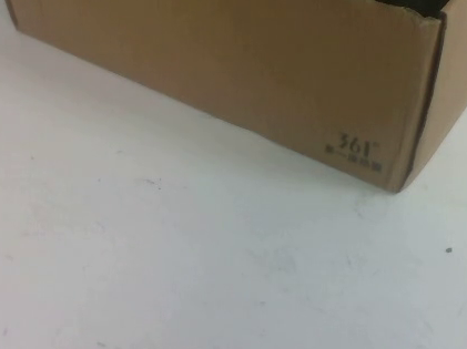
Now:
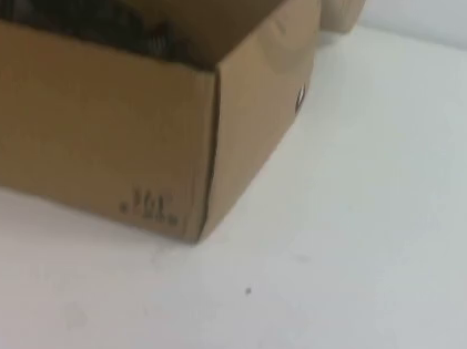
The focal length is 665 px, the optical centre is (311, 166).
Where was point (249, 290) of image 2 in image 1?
[449, 250]
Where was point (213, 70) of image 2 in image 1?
[439, 16]
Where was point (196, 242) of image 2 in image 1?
[398, 191]
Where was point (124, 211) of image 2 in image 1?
[329, 151]
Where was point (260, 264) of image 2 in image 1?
[464, 221]
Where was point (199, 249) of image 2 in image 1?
[400, 198]
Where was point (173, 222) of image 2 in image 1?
[377, 168]
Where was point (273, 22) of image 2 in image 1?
out of view
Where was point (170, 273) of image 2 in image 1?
[372, 222]
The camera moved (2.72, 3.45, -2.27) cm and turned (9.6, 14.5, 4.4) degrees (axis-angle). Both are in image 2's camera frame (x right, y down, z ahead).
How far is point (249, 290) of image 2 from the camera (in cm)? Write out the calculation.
Same point in image 1: (449, 250)
Lens distortion: small
Without the rotation = (449, 250) rotated by (-9.6, -14.5, -4.4) degrees = (291, 359)
Shift in y = 359 - 290 = 69 px
Pixels from centre = 359 - 166 = 193 px
Depth = (focal length * move down - pixels from centre * move ahead) / shift = (665 * 3.45 - 193 * (-2.27)) / 69 = (2294.25 - (-438.11)) / 69 = 2732.36 / 69 = 39.6 cm
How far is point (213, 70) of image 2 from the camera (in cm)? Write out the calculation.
Same point in image 1: (439, 16)
Lens distortion: small
Without the rotation = (439, 16) rotated by (-9.6, -14.5, -4.4) degrees = (261, 129)
Shift in y = 129 - 70 = 59 px
Pixels from centre = 129 - 166 = -37 px
Depth = (focal length * move down - pixels from centre * move ahead) / shift = (665 * 3.45 - (-37) * (-2.27)) / 59 = (2294.25 - 83.99) / 59 = 2210.26 / 59 = 37.5 cm
